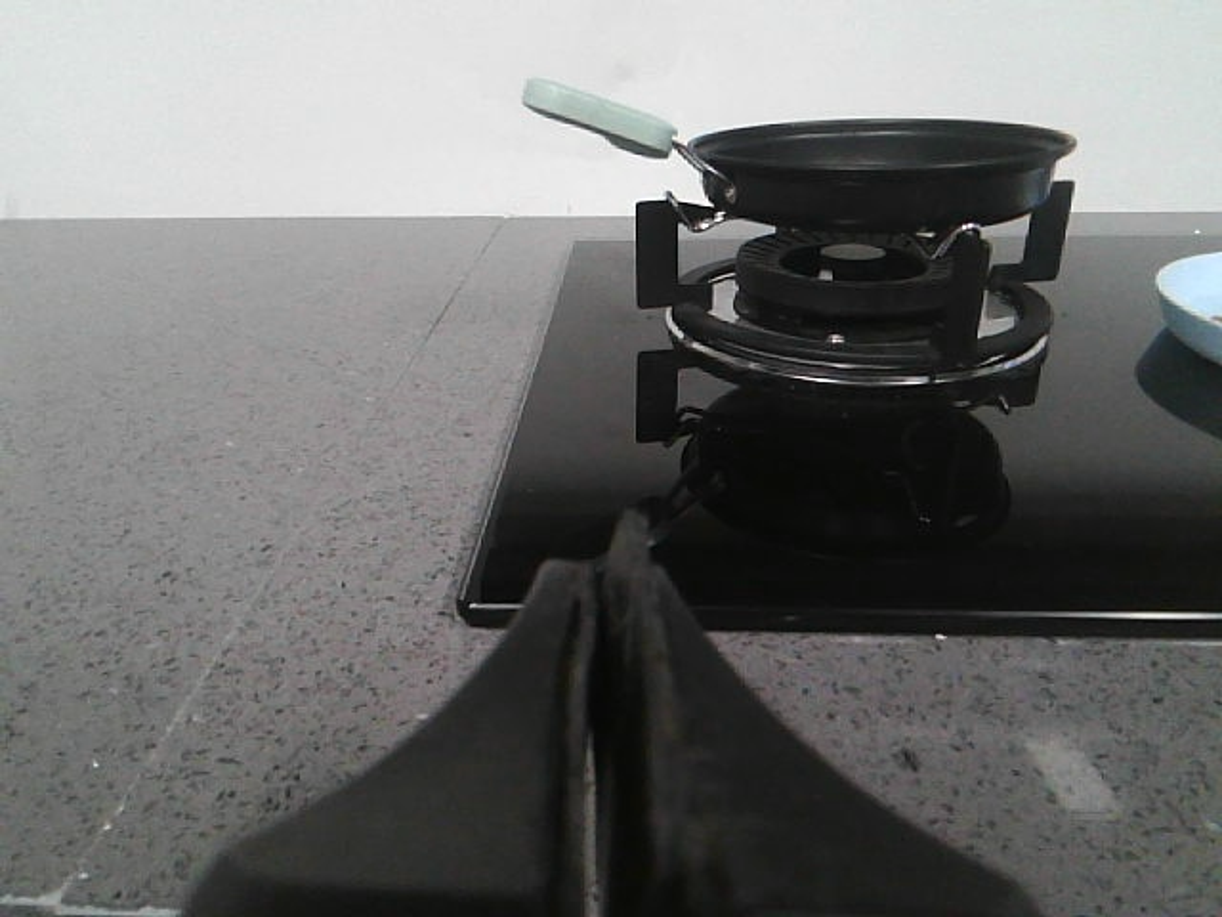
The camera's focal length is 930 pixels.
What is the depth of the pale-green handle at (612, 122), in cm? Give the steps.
True span: about 6.1 cm
Edge pixels: (524, 92), (671, 142)
Apparent span = sqrt((671 - 524)^2 + (142 - 92)^2) = 155 px
Depth = focal length * true span / apparent span = 930 * 6.1 / 155 = 36.6 cm
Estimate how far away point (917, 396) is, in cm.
37.4
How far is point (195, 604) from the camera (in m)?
0.261
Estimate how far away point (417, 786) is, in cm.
6.7
